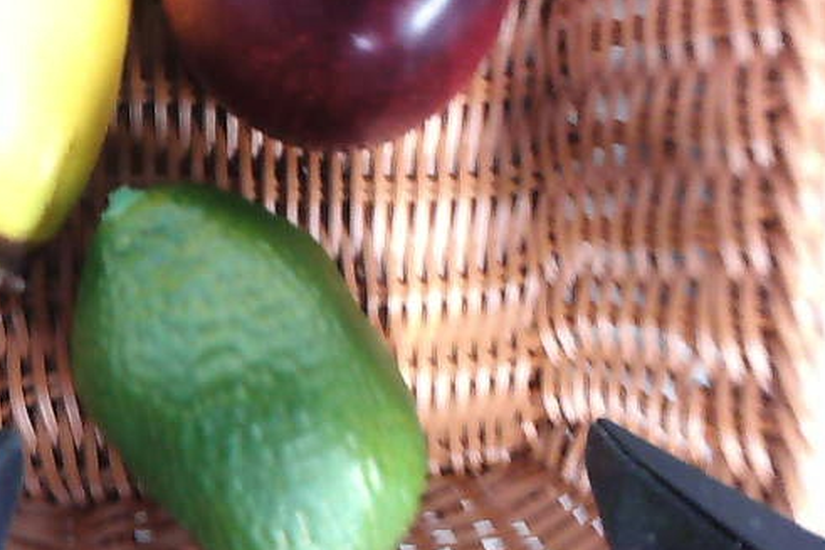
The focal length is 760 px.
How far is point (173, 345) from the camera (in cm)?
13.1
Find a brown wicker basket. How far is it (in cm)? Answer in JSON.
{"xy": [632, 194], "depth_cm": 16.7}
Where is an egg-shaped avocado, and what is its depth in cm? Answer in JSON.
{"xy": [246, 387], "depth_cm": 12.9}
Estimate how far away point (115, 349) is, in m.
0.135
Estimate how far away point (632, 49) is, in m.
0.164
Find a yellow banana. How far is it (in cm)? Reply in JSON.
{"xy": [21, 26], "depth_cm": 13.4}
